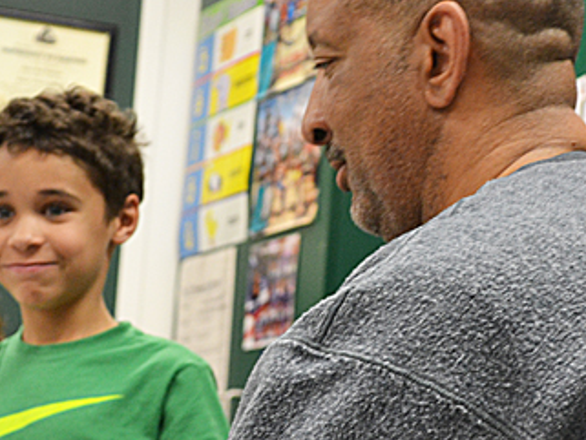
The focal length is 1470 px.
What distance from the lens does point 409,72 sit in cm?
89

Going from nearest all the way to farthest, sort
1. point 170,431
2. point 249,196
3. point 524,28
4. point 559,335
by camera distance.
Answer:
point 559,335 → point 524,28 → point 170,431 → point 249,196

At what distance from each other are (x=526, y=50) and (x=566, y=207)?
17cm

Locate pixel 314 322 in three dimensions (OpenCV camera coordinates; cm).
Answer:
(1, 5, 73)

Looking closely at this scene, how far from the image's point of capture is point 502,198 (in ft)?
2.54

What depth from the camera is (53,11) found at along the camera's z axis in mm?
3158

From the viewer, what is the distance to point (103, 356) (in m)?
1.47

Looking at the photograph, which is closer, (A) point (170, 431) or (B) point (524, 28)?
(B) point (524, 28)

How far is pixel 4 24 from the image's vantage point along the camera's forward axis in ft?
10.1

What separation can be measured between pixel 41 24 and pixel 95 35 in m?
0.12

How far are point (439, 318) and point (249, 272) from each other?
2121 millimetres

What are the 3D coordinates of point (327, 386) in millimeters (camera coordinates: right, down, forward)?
(17, 79, 698)

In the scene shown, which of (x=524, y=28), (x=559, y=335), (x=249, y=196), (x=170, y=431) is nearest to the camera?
(x=559, y=335)

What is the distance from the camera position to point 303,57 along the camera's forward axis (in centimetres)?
267

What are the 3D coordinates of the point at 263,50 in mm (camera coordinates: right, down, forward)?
(-57, -329, 2850)

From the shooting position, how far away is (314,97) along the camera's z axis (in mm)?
949

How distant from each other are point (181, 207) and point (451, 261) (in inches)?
97.9

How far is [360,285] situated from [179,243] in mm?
2450

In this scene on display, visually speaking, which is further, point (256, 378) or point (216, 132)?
point (216, 132)

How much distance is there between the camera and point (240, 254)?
2.86m

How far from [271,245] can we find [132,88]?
646mm

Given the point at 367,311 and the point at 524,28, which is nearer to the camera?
the point at 367,311

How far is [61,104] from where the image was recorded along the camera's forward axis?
62.1 inches
